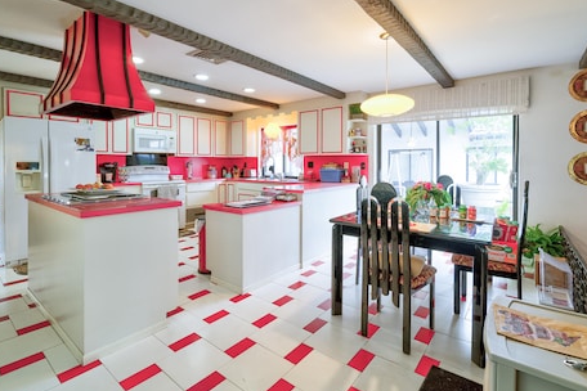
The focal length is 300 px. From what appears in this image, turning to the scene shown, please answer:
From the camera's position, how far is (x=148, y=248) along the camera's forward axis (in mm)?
2223

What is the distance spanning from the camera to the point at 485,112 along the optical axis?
3.91m

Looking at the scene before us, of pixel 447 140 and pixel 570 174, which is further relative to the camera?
pixel 447 140

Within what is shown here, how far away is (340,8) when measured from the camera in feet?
7.10

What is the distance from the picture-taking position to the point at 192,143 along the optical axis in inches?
243

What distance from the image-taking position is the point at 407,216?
197 cm

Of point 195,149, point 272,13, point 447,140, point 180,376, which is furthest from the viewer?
point 195,149

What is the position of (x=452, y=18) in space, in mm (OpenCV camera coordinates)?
(1287, -1446, 2324)

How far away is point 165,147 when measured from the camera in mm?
5667

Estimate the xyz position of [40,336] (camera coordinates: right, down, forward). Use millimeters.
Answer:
(-1824, 996, 2252)

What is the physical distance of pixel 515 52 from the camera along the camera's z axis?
10.0 feet

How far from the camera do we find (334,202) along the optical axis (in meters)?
4.23

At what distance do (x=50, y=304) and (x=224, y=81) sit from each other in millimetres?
3253

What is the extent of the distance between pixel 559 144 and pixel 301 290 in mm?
3475

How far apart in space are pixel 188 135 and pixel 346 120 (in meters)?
3.26

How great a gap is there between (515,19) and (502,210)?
113 inches

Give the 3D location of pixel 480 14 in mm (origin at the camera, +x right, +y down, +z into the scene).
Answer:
(1474, -1436, 2258)

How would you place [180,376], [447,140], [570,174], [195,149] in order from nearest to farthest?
1. [180,376]
2. [570,174]
3. [447,140]
4. [195,149]

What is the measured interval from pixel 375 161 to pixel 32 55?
4.62 metres

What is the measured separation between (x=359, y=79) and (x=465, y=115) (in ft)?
5.00

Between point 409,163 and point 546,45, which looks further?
point 409,163

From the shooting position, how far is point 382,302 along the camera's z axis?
9.33ft

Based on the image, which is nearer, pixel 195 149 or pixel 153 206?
pixel 153 206
